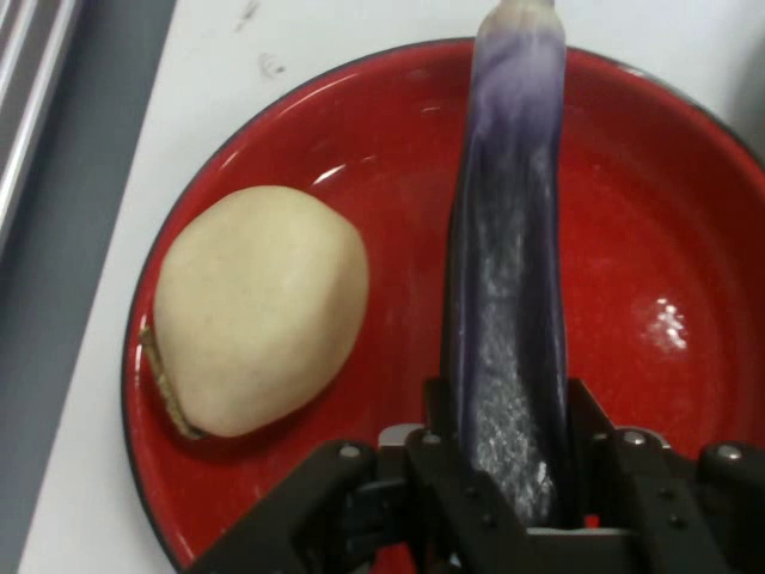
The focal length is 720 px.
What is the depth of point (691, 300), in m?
0.268
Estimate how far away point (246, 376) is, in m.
0.226
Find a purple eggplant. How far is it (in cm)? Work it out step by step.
Position in the image: (507, 238)
Endpoints: (447, 265), (558, 262)
Size in pixels = sqrt((558 - 447)**2 + (265 - 262)**2) = 111 px
True size ~ 2.7 cm
Depth = focal length * true size / size in pixels = 720 * 2.7 / 111 = 17.5 cm
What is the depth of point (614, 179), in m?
0.288
